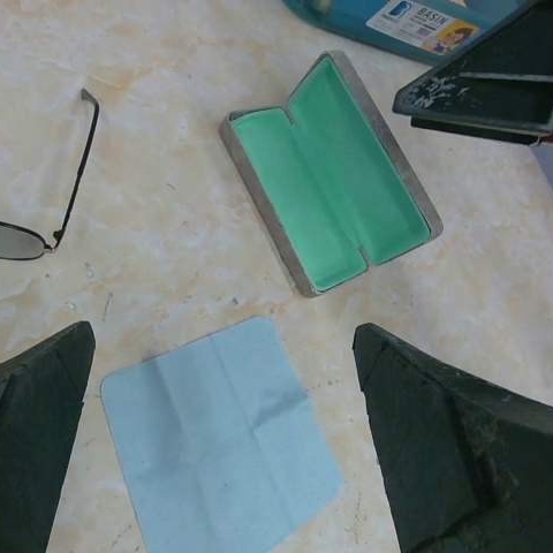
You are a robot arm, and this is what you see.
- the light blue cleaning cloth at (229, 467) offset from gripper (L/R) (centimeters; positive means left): -0.4
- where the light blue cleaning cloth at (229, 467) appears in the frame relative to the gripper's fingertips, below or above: below
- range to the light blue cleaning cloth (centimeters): 28.1
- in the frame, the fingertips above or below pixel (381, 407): above
